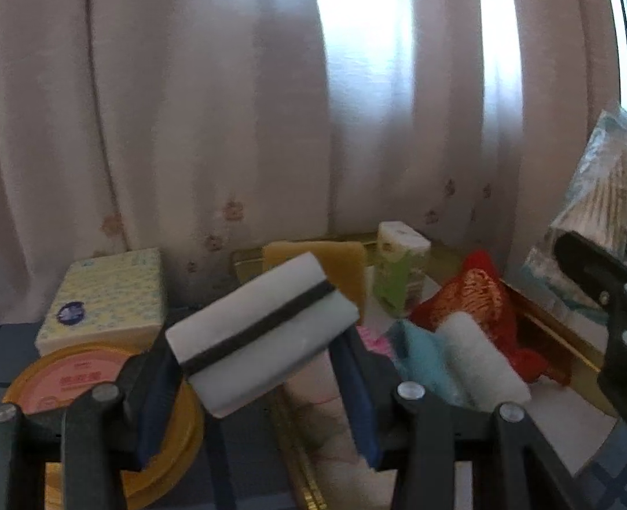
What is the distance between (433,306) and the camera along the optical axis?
0.270 metres

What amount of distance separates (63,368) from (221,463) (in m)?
0.105

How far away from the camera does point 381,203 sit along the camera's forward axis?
1.161 feet

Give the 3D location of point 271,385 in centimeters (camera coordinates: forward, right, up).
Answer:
(9.4, -1.1, -3.6)

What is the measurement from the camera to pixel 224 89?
248 millimetres

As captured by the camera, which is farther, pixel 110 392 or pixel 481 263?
pixel 481 263

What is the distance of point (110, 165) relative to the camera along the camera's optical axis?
0.843ft

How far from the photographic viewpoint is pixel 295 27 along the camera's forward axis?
23.8cm

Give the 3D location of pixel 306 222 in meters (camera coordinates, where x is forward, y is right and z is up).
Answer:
(0.328, -0.006, 0.030)

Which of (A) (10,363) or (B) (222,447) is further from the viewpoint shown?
(A) (10,363)

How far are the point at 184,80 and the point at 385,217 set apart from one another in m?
0.235

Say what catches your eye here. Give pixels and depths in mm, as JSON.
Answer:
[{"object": "white-grey sponge", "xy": [261, 335], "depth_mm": 96}, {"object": "curtain", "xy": [209, 69], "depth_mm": 238}, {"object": "rolled white towel", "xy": [479, 362], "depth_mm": 196}, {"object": "tissue pack", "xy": [106, 301], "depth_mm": 220}, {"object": "gold-rimmed tray", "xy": [308, 475], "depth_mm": 123}]

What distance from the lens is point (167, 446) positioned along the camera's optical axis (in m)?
0.138

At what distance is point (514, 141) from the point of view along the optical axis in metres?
0.373

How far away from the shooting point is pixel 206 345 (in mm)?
92

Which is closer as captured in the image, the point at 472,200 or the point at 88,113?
the point at 88,113

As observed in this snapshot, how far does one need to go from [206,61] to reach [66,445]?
0.872 ft

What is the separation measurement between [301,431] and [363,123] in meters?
0.257
